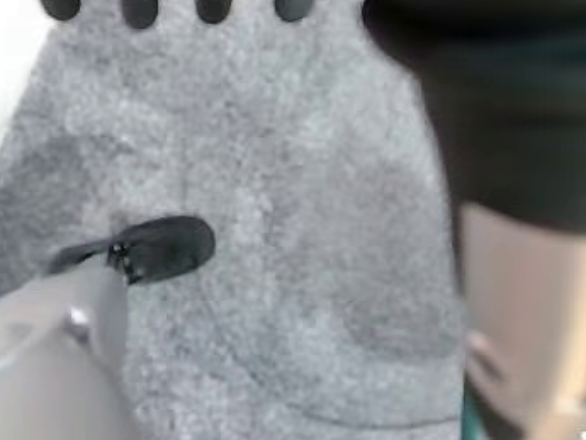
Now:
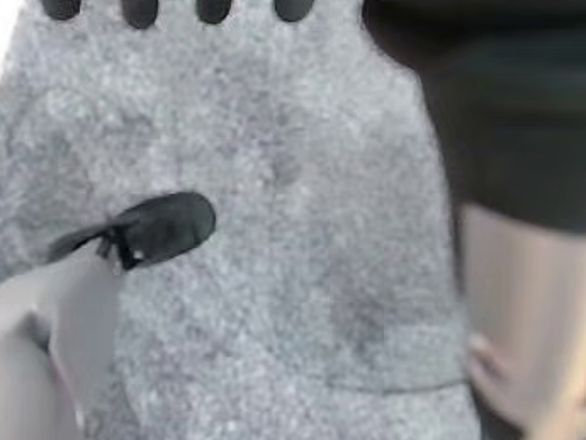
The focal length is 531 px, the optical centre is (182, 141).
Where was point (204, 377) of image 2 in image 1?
[189, 398]
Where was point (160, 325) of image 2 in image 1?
[151, 342]
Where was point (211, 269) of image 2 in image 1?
[205, 292]
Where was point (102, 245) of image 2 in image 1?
[110, 259]
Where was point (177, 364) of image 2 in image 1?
[164, 382]
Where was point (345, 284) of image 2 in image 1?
[330, 318]
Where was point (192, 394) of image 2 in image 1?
[176, 414]
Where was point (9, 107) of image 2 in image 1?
[29, 119]
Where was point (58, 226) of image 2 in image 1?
[64, 237]
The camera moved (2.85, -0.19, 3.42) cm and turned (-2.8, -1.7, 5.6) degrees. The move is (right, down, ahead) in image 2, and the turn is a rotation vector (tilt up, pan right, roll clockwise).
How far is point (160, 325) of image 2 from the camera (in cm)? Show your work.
Same point in image 1: (151, 342)
Lens distortion: small
Without the rotation = (151, 342) rotated by (2.8, 1.7, -5.6) degrees = (185, 314)
Shift in x = 185 - 160 = 25 px
Pixels from centre = 185 - 182 = 3 px
Depth = (focal length × move right - pixels from centre × move ahead) / shift = (531 × 2.85 - 3 × 3.42) / 25 = (1513.35 - 10.26) / 25 = 1503.09 / 25 = 60.1 cm
